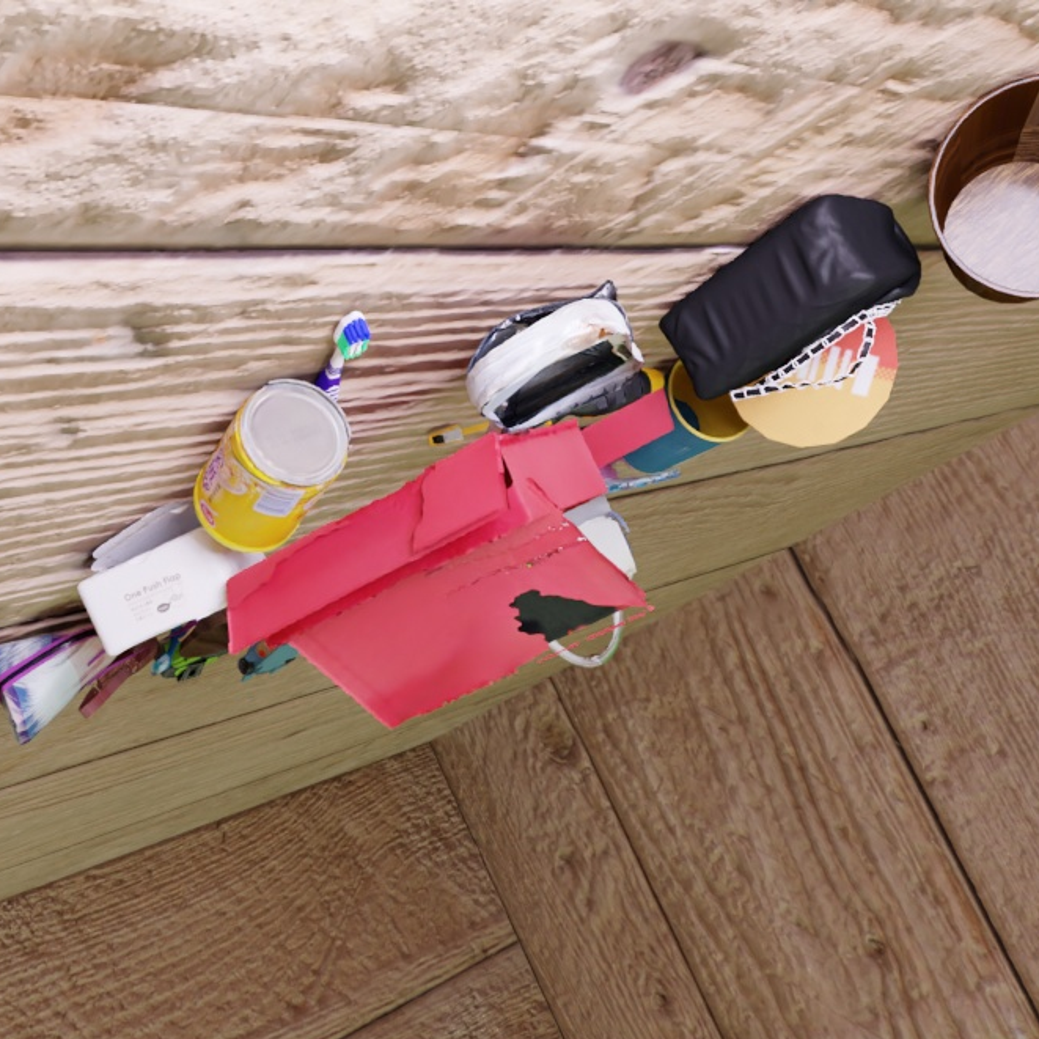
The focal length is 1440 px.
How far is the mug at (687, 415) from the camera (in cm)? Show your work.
Edges: (621, 462), (735, 408)
True size ≈ 10.4 cm
Size in the image = √((735 − 621)² + (462 − 408)²) = 126 px
Depth = focal length × true size ÷ size in the image = 1440 × 10.4 ÷ 126 = 118.9 cm
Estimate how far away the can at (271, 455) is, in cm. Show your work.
Edges: (326, 392), (215, 541)
True size ≈ 10.8 cm
Size in the image = √((326 − 215)² + (541 − 392)²) = 186 px
Depth = focal length × true size ÷ size in the image = 1440 × 10.8 ÷ 186 = 83.6 cm
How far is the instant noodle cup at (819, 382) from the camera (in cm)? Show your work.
Edges: (739, 416), (895, 331)
True size ≈ 13.7 cm
Size in the image = √((895 − 739)² + (416 − 331)²) = 178 px
Depth = focal length × true size ÷ size in the image = 1440 × 13.7 ÷ 178 = 110.8 cm
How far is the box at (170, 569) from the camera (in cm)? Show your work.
Edges: (95, 631), (262, 554)
True size ≈ 12.2 cm
Size in the image = √((262 − 95)² + (631 − 554)²) = 184 px
Depth = focal length × true size ÷ size in the image = 1440 × 12.2 ÷ 184 = 95.5 cm
